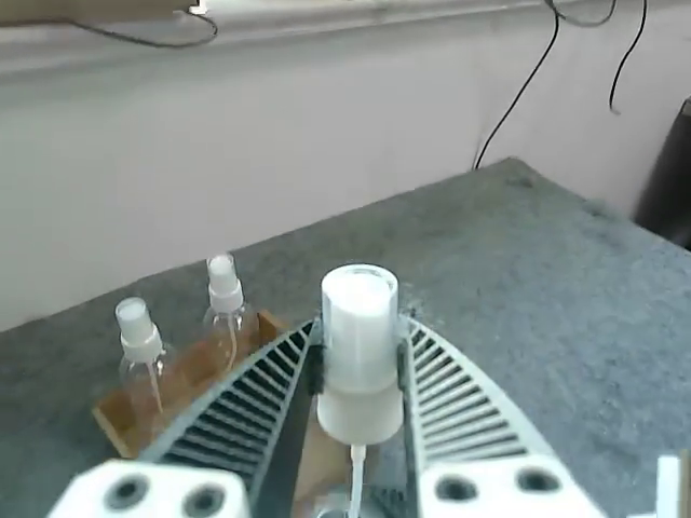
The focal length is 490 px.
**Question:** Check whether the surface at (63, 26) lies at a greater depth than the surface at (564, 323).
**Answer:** No

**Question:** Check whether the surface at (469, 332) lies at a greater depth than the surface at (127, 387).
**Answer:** Yes

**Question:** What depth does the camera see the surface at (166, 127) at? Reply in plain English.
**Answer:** The range from the camera to the surface at (166, 127) is 44.1 cm.

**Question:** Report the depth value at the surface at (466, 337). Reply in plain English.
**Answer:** The camera sees the surface at (466, 337) at a depth of 47.1 cm.

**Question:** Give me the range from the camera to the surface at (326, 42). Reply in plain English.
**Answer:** Measured from the camera, the surface at (326, 42) is 48.5 cm away.

